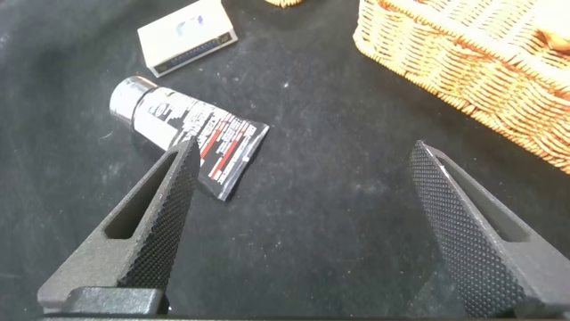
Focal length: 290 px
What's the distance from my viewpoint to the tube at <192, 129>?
Looks like 9.8 inches.

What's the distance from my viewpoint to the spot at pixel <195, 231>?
Looks like 9.4 inches.

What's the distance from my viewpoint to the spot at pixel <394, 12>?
Looks like 8.5 inches.

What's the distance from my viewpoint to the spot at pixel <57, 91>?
Looks like 12.9 inches.

